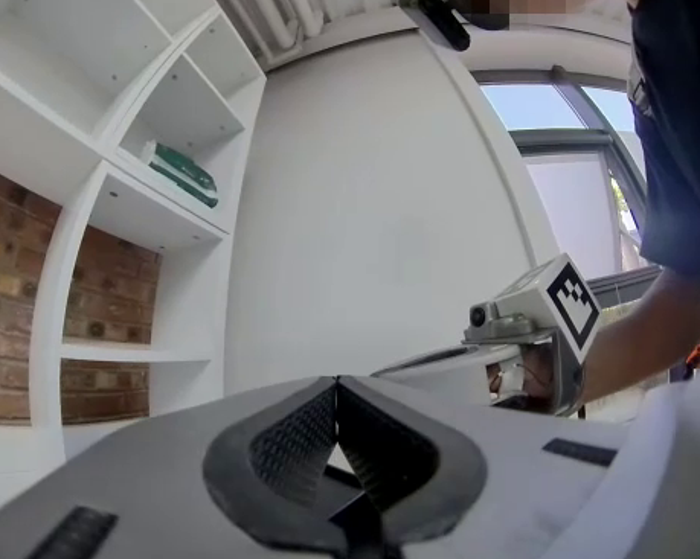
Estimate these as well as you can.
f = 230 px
1. how far is the surface at (365, 270) from the green book located at (185, 172) in real life
0.557 m.
2. how far is the surface at (383, 150) from the surface at (317, 163) in real life
0.279 m.
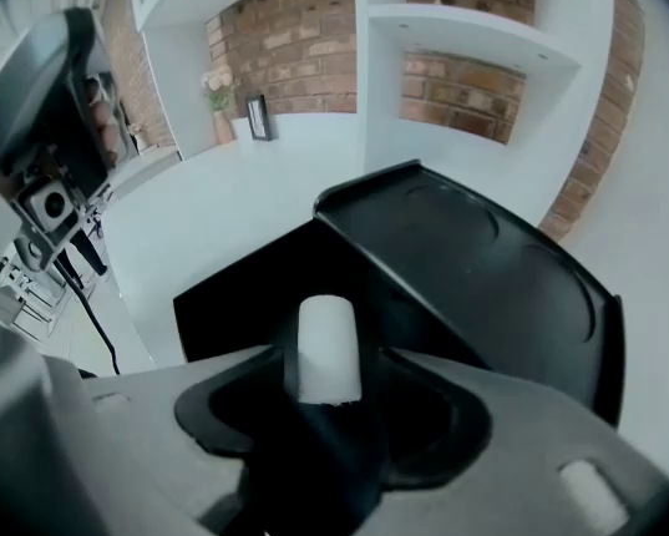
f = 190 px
3. how far is the surface at (280, 115) from the small white cylinder located at (327, 349) in real life
0.692 m.
4. how far is the surface at (343, 205) from the surface at (176, 237) in real life
0.287 m.
